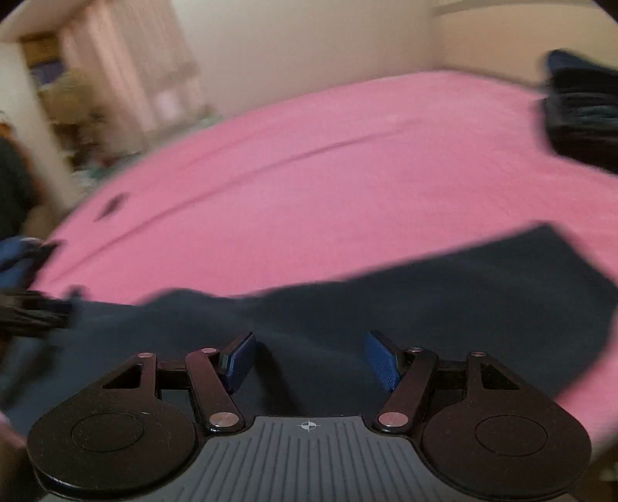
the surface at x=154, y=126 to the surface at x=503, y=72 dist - 81 in
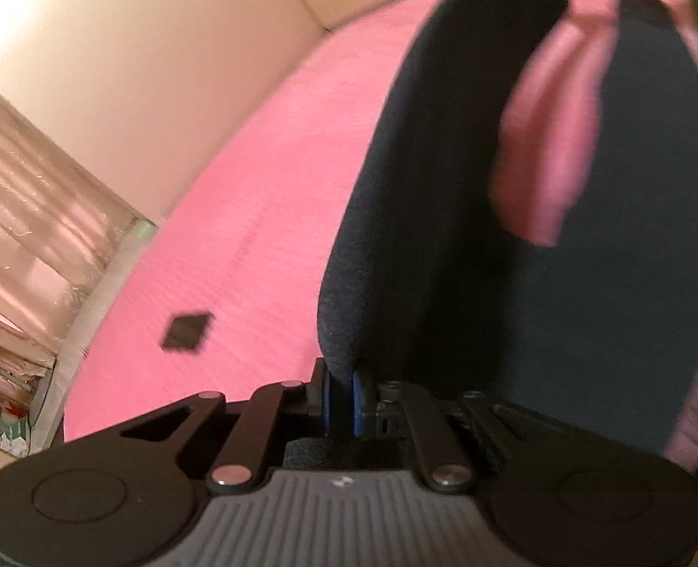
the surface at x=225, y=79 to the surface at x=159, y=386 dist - 45 in
